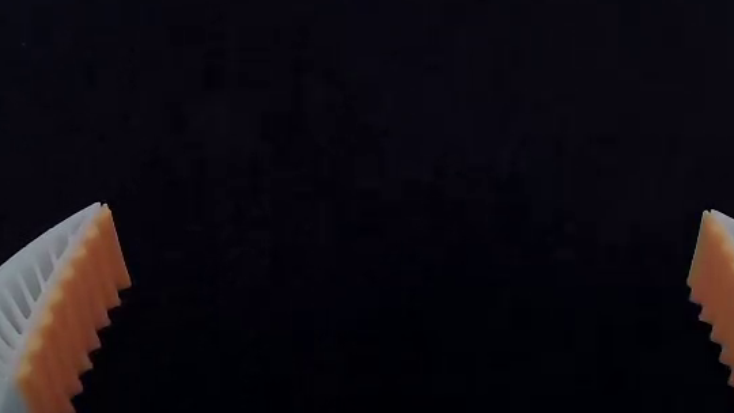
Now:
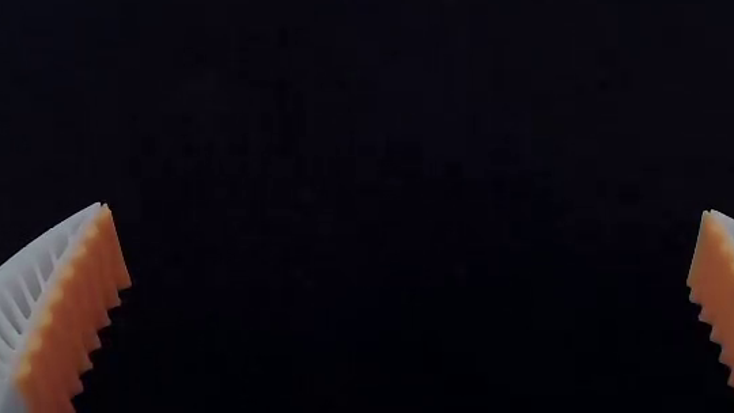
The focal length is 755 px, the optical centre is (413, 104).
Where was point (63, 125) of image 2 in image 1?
[70, 143]
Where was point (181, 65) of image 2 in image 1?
[195, 88]
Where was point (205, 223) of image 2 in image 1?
[218, 259]
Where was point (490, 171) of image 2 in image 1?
[506, 222]
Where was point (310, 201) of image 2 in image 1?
[326, 243]
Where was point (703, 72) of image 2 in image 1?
[717, 129]
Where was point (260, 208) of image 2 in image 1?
[274, 247]
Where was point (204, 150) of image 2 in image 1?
[218, 181]
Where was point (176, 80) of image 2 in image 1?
[189, 104]
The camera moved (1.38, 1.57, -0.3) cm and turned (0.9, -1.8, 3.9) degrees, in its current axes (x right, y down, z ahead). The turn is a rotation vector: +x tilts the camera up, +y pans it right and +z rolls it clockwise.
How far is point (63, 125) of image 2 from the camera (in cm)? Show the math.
In image 1: (70, 143)
Lens distortion: too large to triangulate
Depth by eye: about 22.0 cm
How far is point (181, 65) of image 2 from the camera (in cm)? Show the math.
In image 1: (195, 88)
Lens distortion: too large to triangulate
Depth by eye: about 23.6 cm
